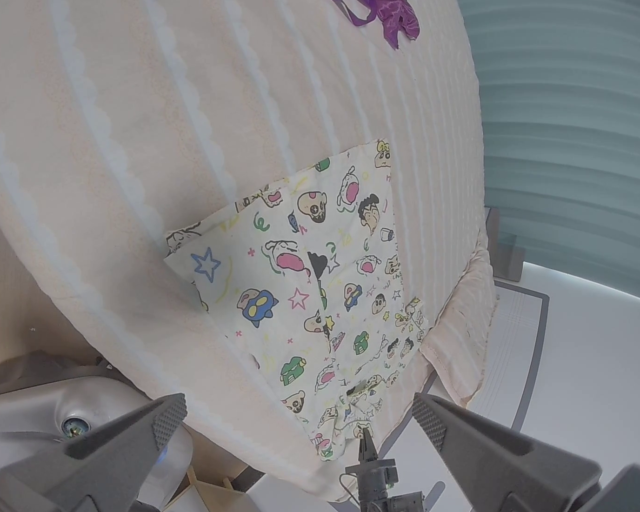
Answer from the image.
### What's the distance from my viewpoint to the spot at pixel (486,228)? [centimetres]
135.8 centimetres

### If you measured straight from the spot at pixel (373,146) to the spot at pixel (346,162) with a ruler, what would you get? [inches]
2.5 inches

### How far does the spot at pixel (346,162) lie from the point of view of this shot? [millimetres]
310 millimetres

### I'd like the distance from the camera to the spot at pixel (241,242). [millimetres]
203 millimetres

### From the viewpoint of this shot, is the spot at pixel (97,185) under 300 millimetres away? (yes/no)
yes

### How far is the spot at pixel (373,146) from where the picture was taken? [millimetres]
337 millimetres

